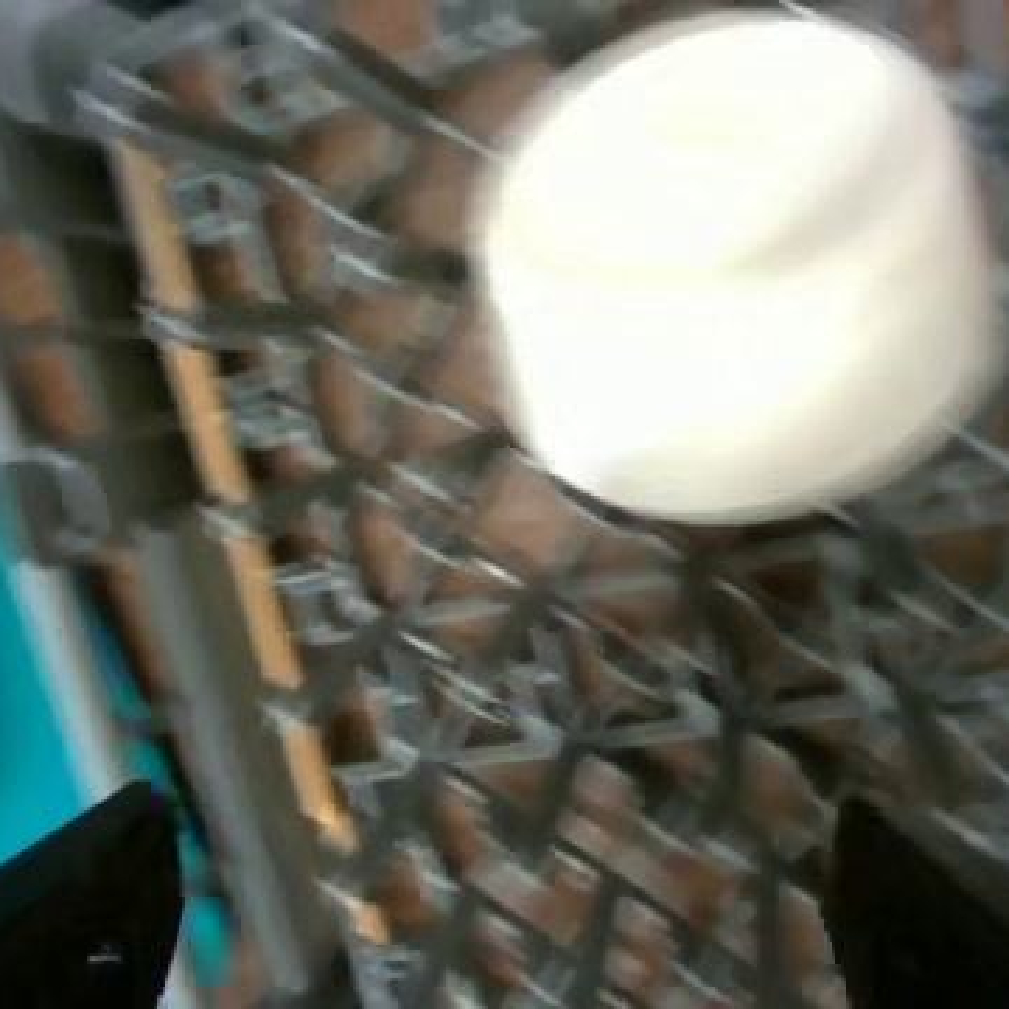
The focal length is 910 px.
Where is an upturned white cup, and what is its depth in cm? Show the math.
Pixel: (738, 267)
Edges: (490, 325), (979, 210)
Span in the image = √((979 - 490)² + (325 - 210)²) = 502 px
True span ≈ 10.1 cm
Distance from the camera = focal length · true span / span in the image = 910 · 10.1 / 502 = 18.3 cm
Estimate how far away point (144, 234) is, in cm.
31.2
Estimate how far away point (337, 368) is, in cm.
31.7
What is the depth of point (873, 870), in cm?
8.5
